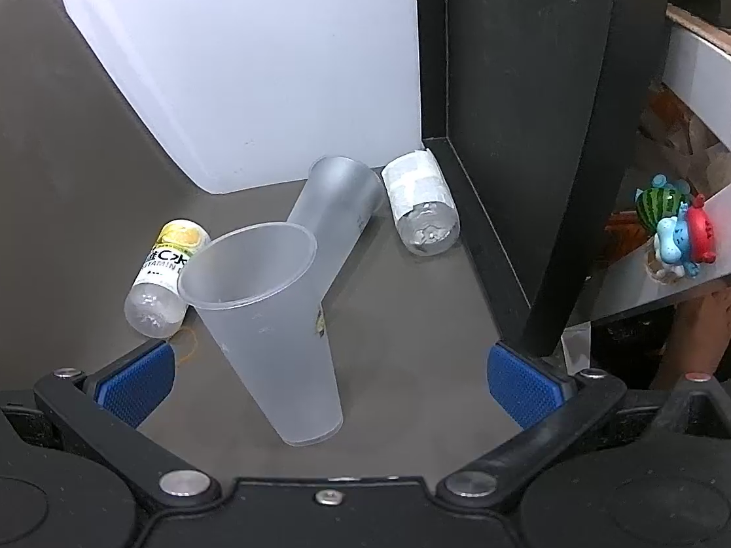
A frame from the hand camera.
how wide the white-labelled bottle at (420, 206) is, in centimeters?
About 5.9 centimeters.
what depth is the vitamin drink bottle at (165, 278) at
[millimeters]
Close to 464 millimeters.
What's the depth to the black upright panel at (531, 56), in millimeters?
Close to 332 millimeters.
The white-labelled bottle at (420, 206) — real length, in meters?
Somewhere around 0.110 meters.
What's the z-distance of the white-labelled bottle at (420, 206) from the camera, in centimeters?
About 45.2 centimeters from the camera.
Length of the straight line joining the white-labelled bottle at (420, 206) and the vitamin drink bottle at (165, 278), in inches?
~10.1 inches
